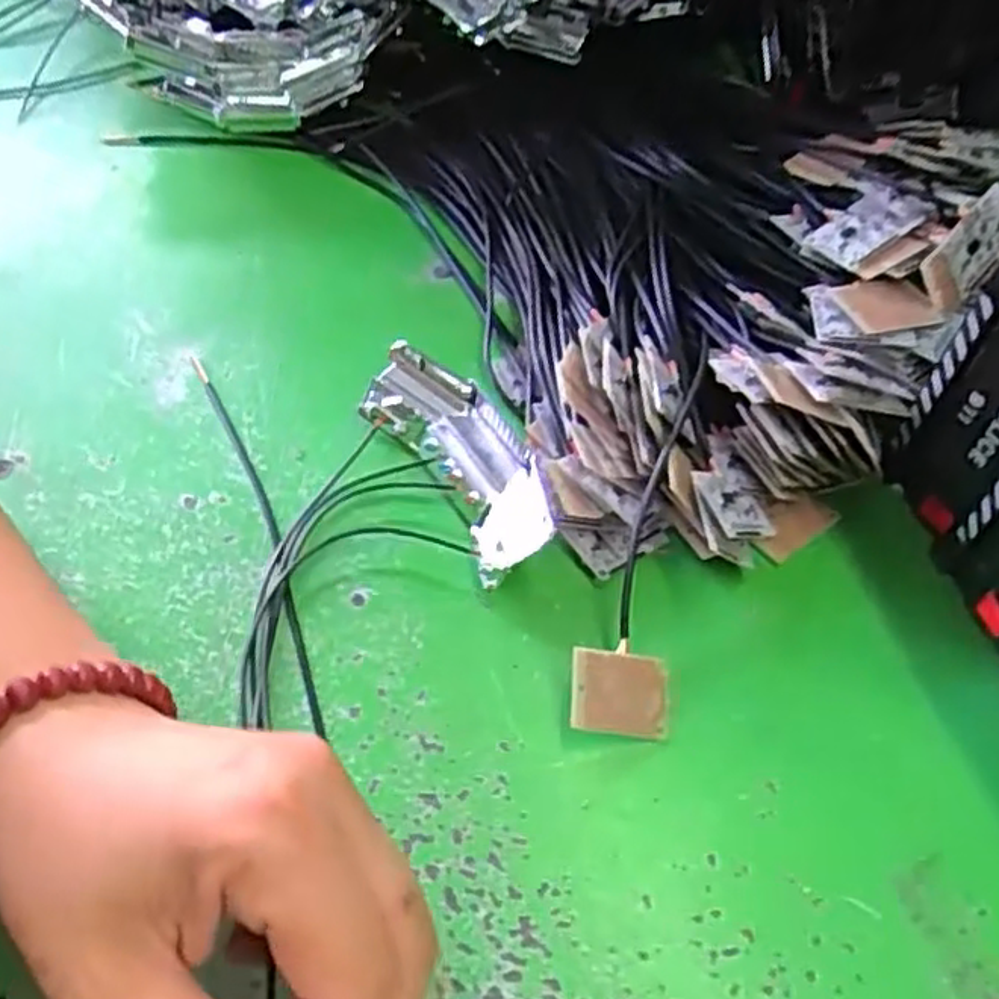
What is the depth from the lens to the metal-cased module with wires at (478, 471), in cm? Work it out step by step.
Edges: (391, 344), (537, 553)
Physical span parallel to the image plane ~ 9.3 cm
Apparent span = sqrt((537 - 391)**2 + (553 - 344)**2) = 255 px
Focal length ~ 940 px
Distance from the camera = focal length * physical span / apparent span = 940 * 9.3 / 255 = 34.3 cm
